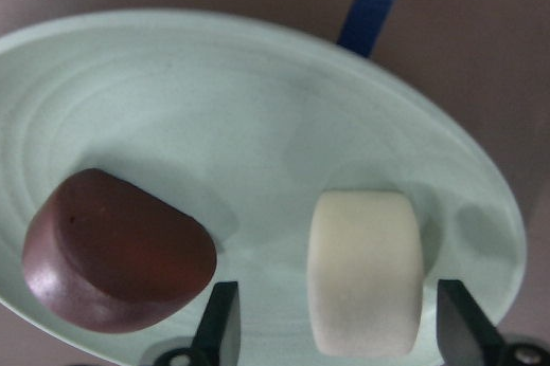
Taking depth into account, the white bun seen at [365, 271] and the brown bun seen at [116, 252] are 7.8 centimetres apart.
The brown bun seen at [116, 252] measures 5.8 centimetres across.
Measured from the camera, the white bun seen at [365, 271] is 14.7 centimetres away.
